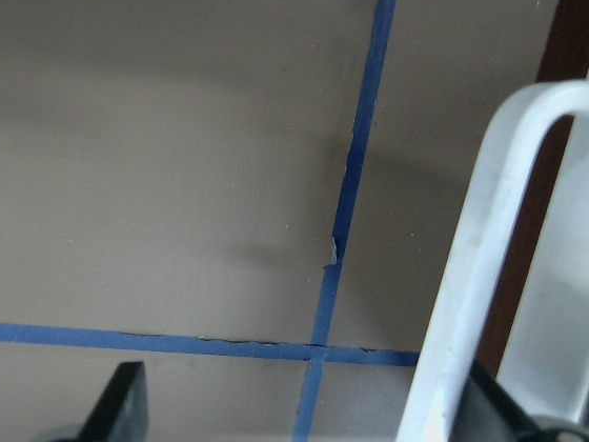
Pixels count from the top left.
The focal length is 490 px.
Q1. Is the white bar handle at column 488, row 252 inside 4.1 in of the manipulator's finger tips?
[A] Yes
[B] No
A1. A

